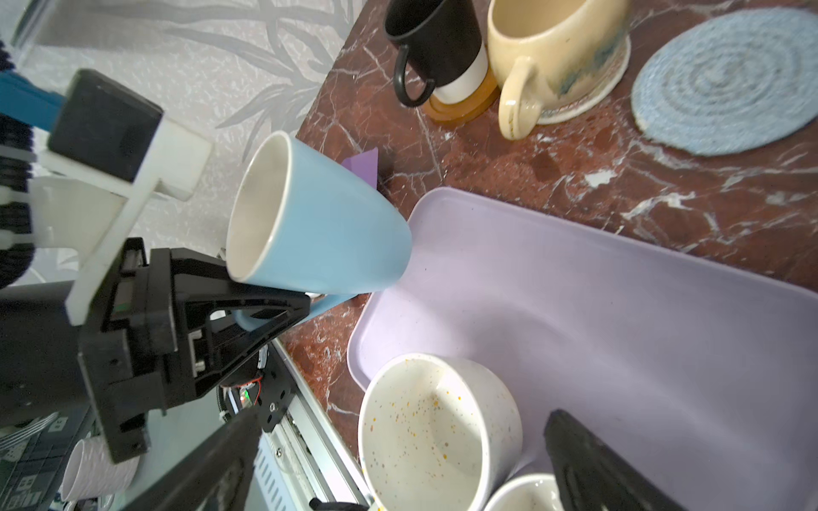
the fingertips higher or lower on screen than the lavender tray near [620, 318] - Lower
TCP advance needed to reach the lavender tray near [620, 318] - 103 mm
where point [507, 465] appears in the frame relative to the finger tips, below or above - Below
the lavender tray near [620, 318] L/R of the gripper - Right
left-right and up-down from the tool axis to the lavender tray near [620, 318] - Right: 162 mm; down: 42 mm
